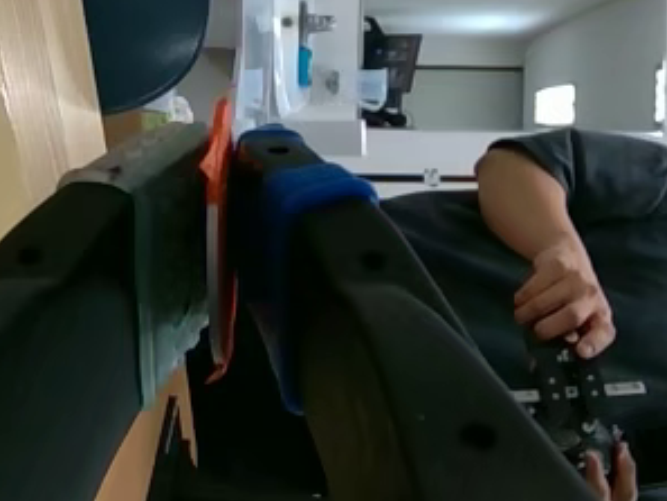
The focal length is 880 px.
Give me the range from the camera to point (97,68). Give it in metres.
about 0.612 m
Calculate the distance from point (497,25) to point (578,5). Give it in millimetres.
about 329 mm
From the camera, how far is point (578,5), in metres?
about 3.262 m
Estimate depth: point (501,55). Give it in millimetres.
about 3364 mm
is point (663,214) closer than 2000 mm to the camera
yes
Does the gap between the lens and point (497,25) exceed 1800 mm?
yes
